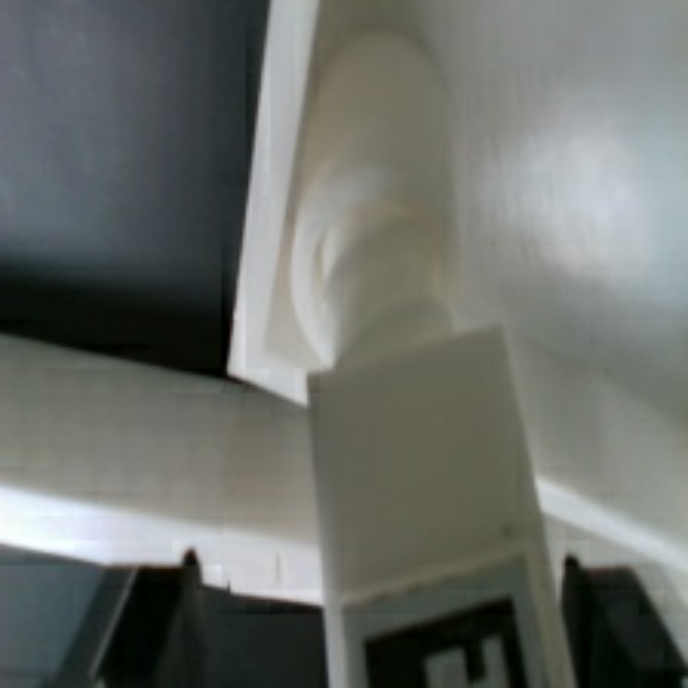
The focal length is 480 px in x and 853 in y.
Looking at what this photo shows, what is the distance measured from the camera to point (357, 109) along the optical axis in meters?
0.10

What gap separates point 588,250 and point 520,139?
0.090 ft

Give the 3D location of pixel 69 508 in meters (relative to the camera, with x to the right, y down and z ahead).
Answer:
(-0.080, 0.027, 0.139)

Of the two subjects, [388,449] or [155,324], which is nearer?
[388,449]

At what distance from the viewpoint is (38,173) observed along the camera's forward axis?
5.08 inches

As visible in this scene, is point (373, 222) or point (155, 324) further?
point (155, 324)

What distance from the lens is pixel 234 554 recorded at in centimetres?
14.5

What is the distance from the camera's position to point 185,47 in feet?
0.36

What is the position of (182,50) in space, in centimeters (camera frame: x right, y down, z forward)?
(-3.8, -3.7, 11.1)

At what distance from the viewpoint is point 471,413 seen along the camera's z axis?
0.235 ft

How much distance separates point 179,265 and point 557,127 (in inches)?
3.98

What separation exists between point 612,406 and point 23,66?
161 millimetres

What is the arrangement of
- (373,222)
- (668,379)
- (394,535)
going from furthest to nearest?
(668,379) > (373,222) > (394,535)

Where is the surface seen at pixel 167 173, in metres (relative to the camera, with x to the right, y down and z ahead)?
(-0.047, -0.024, 0.126)

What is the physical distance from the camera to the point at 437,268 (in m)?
0.09

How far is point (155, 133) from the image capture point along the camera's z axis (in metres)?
0.12

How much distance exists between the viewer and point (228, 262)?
0.14 meters

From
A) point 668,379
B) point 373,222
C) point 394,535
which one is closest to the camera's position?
point 394,535

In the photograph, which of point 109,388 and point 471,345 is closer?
point 471,345

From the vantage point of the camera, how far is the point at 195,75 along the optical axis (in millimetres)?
113

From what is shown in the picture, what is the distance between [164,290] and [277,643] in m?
0.14

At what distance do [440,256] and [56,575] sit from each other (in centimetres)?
22.0

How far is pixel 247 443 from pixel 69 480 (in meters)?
0.05
